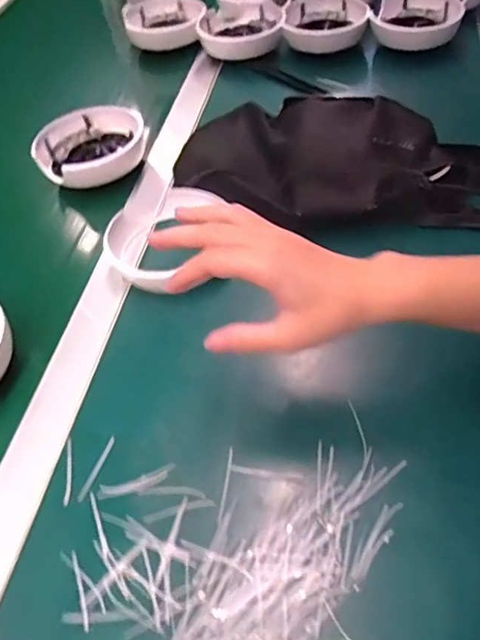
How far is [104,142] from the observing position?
25.24 inches

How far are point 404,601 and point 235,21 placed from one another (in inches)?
31.82

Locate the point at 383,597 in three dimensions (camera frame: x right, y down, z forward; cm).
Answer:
(8.3, 16.0, 28.5)

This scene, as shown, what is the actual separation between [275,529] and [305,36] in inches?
24.80

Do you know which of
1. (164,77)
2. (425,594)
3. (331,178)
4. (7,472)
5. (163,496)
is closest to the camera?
(425,594)

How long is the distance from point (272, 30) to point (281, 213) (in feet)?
1.22

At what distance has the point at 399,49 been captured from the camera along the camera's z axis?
2.306 ft

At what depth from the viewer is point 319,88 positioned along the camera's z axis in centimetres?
68.1

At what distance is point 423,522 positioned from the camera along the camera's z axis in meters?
0.31

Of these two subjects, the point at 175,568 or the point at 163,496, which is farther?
the point at 163,496

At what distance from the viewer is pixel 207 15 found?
0.77m

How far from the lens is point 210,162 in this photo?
54.9 centimetres

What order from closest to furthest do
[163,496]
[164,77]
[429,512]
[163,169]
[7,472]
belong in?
[429,512] < [163,496] < [7,472] < [163,169] < [164,77]

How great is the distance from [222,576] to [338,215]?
1.036 feet

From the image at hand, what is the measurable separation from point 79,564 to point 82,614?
1.16 inches

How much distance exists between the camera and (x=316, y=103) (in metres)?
0.54

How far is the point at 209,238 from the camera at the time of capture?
325mm

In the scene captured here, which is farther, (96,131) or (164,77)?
(164,77)

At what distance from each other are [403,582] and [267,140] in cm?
40.2

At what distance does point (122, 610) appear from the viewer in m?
0.31

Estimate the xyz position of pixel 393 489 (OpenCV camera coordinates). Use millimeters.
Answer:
(99, 110, 325)

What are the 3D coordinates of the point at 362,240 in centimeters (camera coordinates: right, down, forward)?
(11.5, -7.3, 48.7)

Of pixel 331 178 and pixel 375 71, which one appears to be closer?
pixel 331 178
